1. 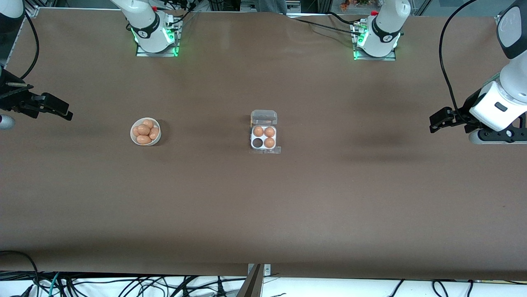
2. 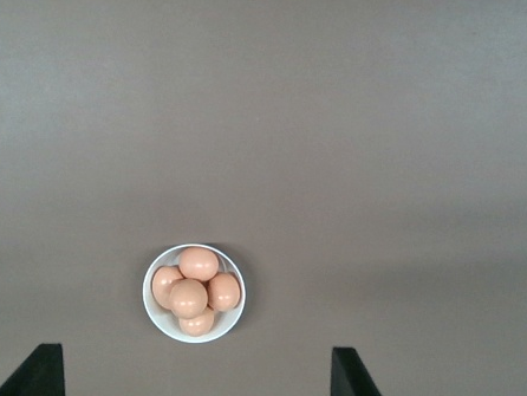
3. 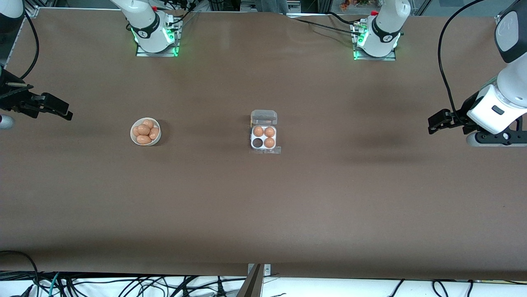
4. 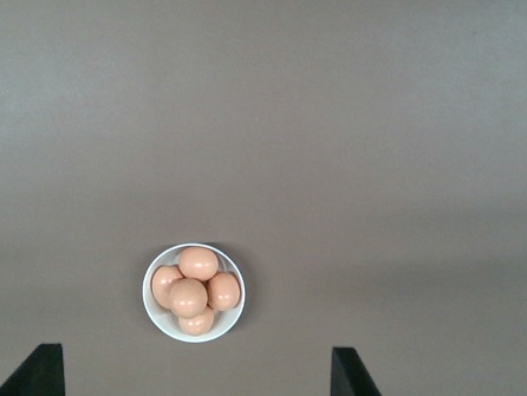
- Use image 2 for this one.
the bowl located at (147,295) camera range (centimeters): 53
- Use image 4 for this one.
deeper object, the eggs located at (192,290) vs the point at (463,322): point at (463,322)
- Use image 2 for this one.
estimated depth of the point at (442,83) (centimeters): 54
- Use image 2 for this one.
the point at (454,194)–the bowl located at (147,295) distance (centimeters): 38
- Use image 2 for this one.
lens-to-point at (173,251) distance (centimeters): 53
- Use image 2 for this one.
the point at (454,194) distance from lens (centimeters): 56
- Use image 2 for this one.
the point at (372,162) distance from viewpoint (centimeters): 55
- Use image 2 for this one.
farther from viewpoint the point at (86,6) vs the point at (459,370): point at (459,370)
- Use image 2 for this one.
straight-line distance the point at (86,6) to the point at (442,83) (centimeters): 42
